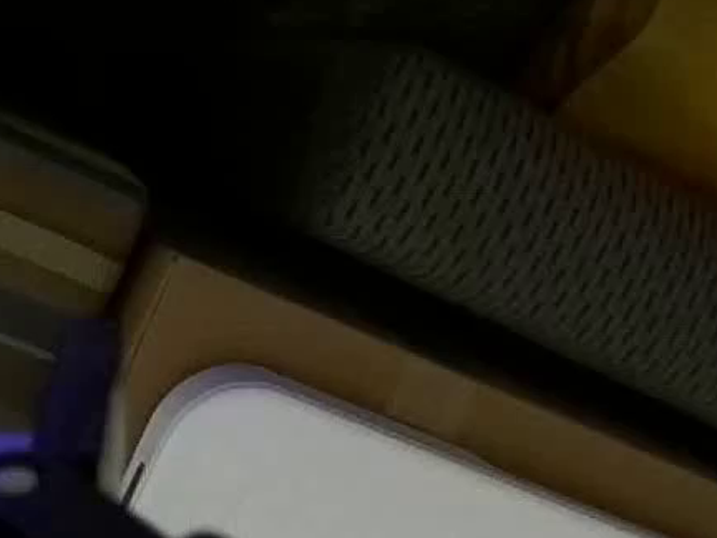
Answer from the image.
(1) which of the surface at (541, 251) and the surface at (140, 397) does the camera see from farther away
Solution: The surface at (541, 251) sits farther back.
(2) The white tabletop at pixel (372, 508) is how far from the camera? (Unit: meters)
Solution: Somewhere near 0.661 metres.
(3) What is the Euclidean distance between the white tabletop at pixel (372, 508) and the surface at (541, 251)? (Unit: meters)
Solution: They're about 0.188 metres apart.
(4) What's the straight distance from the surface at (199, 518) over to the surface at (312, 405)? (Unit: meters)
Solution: Roughly 0.082 metres in a straight line.
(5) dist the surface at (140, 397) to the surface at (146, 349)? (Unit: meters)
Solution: Straight line: 0.026 metres.
